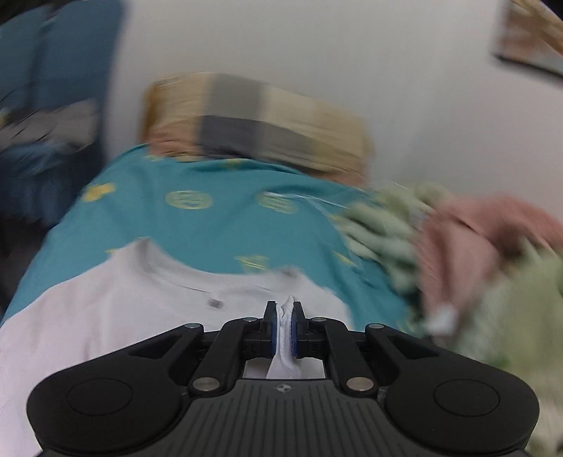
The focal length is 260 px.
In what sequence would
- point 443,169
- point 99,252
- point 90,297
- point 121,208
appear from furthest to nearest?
point 443,169
point 121,208
point 99,252
point 90,297

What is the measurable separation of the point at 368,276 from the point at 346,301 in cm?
6.9

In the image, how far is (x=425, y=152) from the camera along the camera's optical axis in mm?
991

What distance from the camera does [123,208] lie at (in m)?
0.322

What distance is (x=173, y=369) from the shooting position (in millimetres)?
65

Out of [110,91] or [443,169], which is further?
[443,169]

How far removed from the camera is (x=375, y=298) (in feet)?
1.082

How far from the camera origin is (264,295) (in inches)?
10.52

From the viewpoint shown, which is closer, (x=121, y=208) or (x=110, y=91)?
(x=121, y=208)

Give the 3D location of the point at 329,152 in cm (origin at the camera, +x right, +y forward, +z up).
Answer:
(13.0, 70.8, 26.4)

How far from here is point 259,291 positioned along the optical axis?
269 millimetres

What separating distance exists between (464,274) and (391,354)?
13.69 inches

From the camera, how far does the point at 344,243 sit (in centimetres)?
42.3

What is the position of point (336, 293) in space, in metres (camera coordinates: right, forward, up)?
(0.067, 0.324, -0.060)

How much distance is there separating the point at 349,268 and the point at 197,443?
1.135 feet

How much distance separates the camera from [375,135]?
1003 mm

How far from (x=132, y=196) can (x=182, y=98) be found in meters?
0.399

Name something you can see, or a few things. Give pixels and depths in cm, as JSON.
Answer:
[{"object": "pink cloth", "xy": [485, 231], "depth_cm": 32.5}, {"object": "white T-shirt", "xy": [147, 302], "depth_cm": 21.0}, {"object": "teal bedsheet", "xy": [218, 218], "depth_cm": 37.4}]
